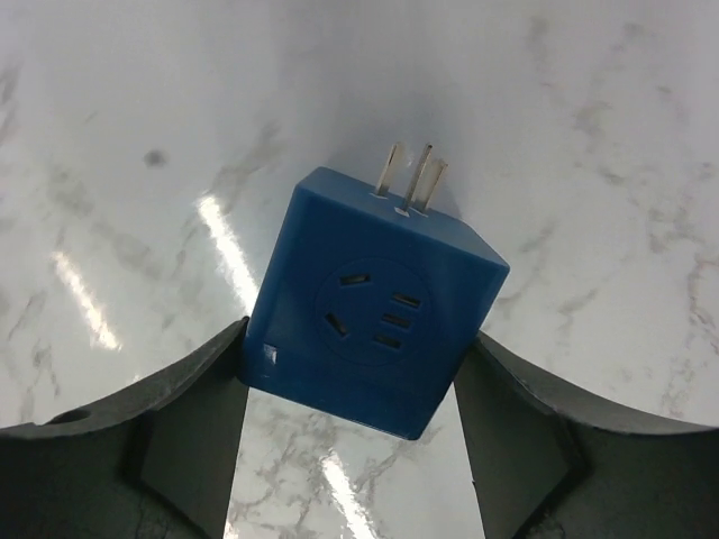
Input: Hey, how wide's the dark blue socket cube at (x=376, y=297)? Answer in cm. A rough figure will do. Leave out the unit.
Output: 6
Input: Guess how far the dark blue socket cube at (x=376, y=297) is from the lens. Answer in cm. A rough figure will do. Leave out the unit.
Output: 11
